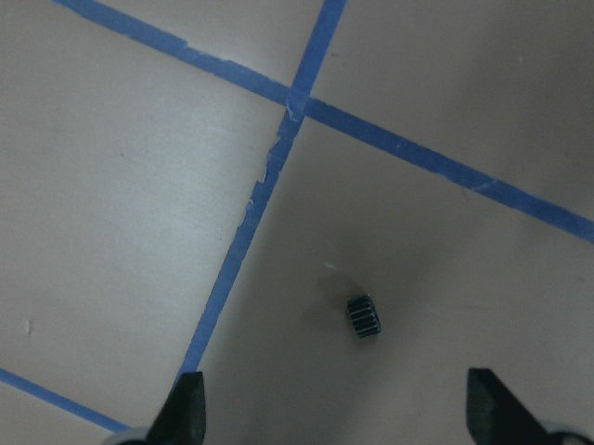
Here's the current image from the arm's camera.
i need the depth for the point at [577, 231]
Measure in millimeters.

221

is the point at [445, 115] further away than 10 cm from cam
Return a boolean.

True

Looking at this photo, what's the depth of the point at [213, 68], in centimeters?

22.0

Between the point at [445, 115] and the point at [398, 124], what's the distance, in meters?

0.023

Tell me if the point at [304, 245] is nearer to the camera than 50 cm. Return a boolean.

True

